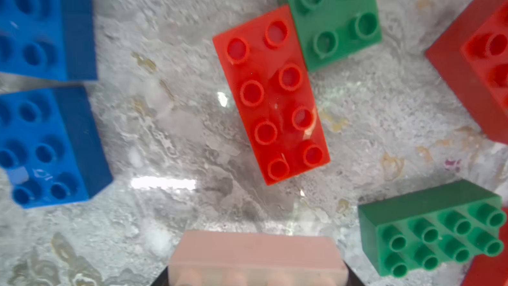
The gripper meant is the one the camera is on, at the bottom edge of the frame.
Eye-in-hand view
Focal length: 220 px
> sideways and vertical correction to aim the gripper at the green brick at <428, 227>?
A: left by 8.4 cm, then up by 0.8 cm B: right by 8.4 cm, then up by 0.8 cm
B: right by 8.4 cm, then up by 0.8 cm
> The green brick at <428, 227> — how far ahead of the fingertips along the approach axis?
1.6 cm
